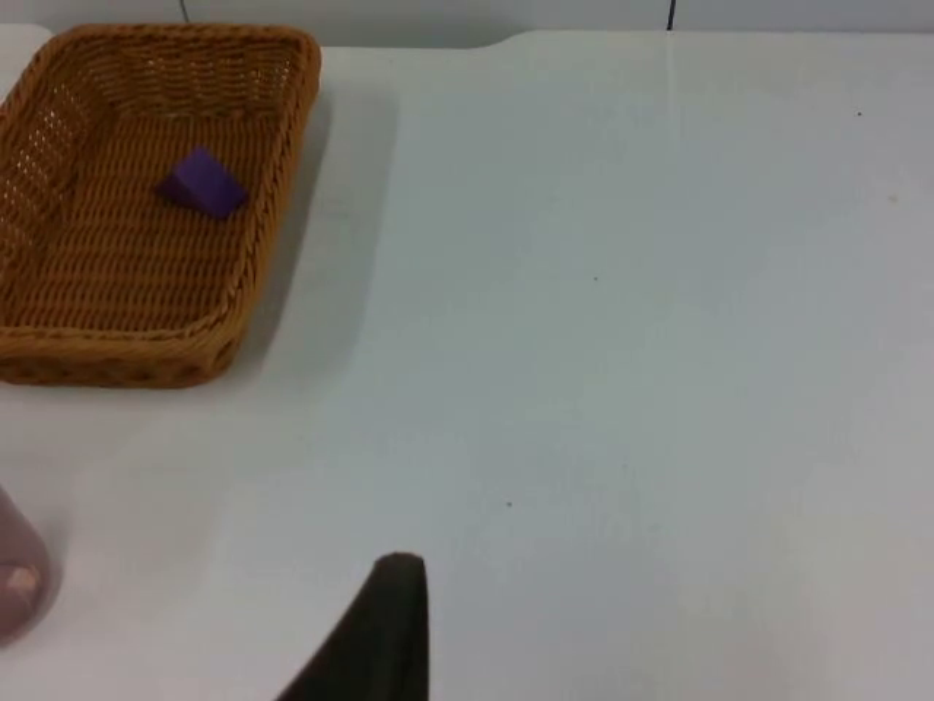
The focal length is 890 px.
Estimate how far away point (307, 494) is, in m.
0.450
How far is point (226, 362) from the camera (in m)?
0.499
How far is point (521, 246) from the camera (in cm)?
56.4
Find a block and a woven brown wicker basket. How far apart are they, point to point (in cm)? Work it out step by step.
Block: at (199, 183), depth ≈ 57.0 cm
Woven brown wicker basket: at (127, 288), depth ≈ 54.8 cm
Offset in the image plane ≈ 7.9 cm
Depth offset = 57.0 - 54.8 = 2.2 cm
Distance = √(offset in the image plane² + depth offset²) = √(7.9² + 2.2²) = 8.2 cm
